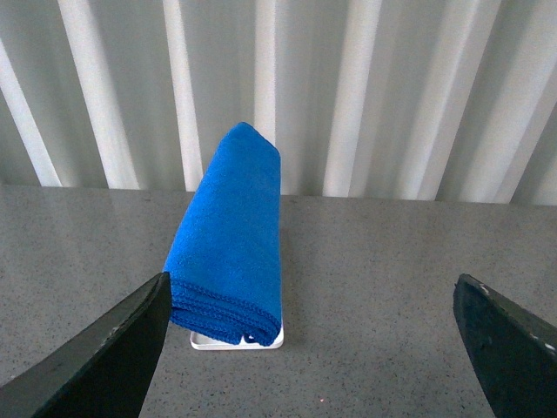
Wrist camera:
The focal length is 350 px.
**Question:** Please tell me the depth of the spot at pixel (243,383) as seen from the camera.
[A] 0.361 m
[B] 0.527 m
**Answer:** A

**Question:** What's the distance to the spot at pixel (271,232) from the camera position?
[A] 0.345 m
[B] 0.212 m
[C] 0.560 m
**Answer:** A

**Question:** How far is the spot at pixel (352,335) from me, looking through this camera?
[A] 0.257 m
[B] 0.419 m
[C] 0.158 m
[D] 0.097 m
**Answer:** B

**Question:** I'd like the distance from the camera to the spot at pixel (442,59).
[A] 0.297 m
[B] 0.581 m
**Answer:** B

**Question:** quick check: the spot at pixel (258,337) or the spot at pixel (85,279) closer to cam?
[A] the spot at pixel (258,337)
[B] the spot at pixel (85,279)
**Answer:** A

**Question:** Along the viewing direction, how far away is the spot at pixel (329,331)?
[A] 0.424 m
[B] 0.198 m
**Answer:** A

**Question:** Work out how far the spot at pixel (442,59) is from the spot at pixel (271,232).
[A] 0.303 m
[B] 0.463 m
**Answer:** B

